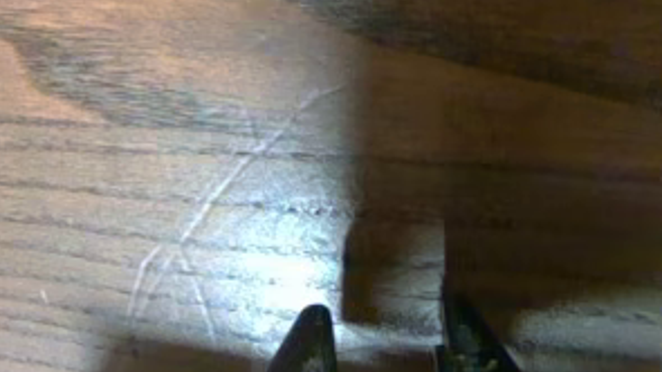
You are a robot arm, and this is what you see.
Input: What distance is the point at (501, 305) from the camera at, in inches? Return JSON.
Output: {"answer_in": 4}
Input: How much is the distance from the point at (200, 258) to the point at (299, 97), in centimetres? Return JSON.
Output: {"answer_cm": 3}
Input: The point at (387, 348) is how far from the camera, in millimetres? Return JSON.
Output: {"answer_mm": 107}
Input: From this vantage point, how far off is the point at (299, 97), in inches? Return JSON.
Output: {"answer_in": 4}
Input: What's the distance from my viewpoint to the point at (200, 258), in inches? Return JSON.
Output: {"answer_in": 4}
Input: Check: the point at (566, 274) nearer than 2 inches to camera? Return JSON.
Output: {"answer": false}
